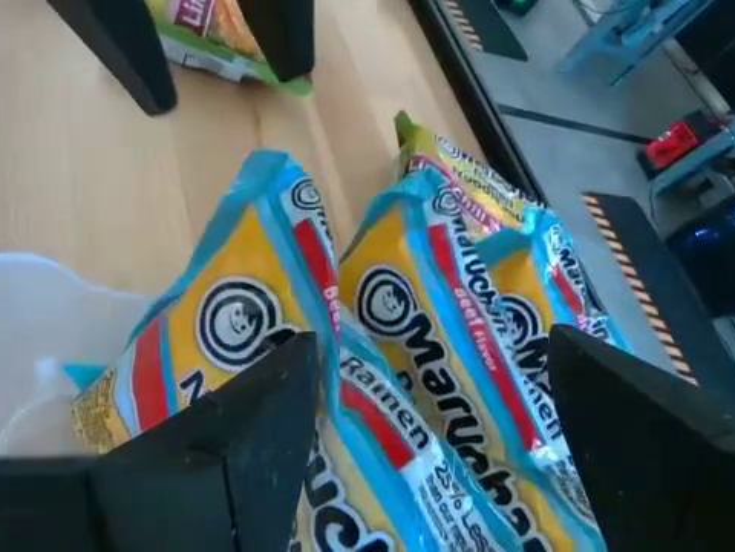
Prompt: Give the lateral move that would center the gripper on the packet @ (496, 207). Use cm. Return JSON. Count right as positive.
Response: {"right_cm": 6.4}

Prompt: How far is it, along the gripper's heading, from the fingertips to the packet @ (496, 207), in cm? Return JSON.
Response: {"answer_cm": 20.9}

